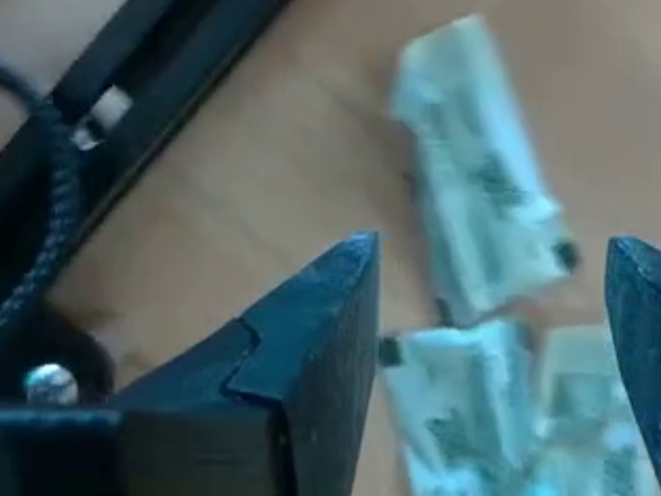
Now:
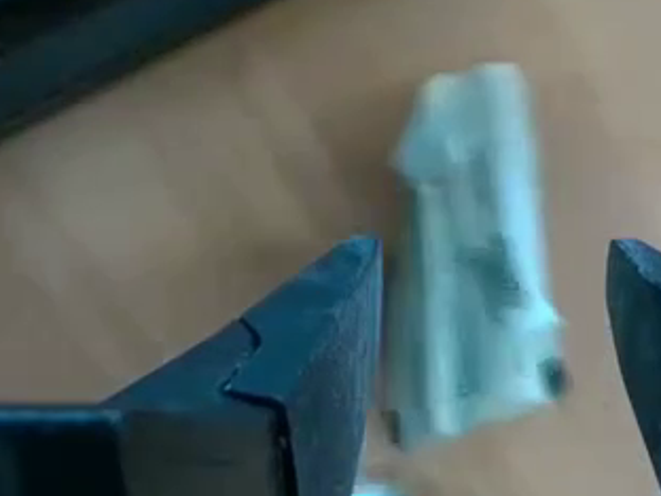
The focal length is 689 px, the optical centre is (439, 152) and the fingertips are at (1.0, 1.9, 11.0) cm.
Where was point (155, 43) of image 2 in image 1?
[227, 54]
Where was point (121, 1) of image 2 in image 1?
[196, 33]
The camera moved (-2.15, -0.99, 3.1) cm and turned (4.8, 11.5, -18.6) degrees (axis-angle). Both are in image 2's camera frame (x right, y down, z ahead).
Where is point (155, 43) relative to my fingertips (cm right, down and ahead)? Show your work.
Same point in image 1: (227, 54)
Lens distortion: small
Corrected for the turn = (227, 54) rotated by (-4.8, -11.5, 18.6) degrees = (107, 16)
Disparity in x = 107 - 155 = -48 px
Pixels from centre = 107 - 439 = -332 px
Depth = (focal length * move right - pixels from centre * move ahead) / disparity = (689 * (-2.15) - (-332) * 3.1) / (-48) = (-1481.35 - (-1029.2)) / (-48) = -452.15 / (-48) = 9.4 cm
Right of the camera = (x - centre x) * depth / focal length = (155 - 439) * 9.4 / 689 = -3.9 cm
Down from the camera = (y - centre y) * depth / focal length = (43 - 152) * 9.4 / 689 = -1.5 cm
Offset = (right, down, depth) - fingertips = (-3.9, -1.5, 9.4) - (1.0, 1.9, 11.0) = (-4.9, -3.4, -1.6) cm
Between the fingers? no
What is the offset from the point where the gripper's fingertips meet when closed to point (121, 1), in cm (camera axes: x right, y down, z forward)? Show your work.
Same point in image 1: (196, 33)
Lens distortion: small
Corrected for the turn = (196, 33) rotated by (-4.8, -11.5, 18.6) degrees = (82, -17)
Disparity in x = 82 - 121 = -39 px
Pixels from centre = 82 - 439 = -357 px
Depth = (focal length * move right - pixels from centre * move ahead) / disparity = (689 * (-2.15) - (-357) * 3.1) / (-39) = (-1481.35 - (-1106.7)) / (-39) = -374.65 / (-39) = 9.6 cm
Right of the camera = (x - centre x) * depth / focal length = (121 - 439) * 9.6 / 689 = -4.4 cm
Down from the camera = (y - centre y) * depth / focal length = (1 - 152) * 9.6 / 689 = -2.1 cm
Offset = (right, down, depth) - fingertips = (-4.4, -2.1, 9.6) - (1.0, 1.9, 11.0) = (-5.4, -4.0, -1.4) cm
Between the fingers? no
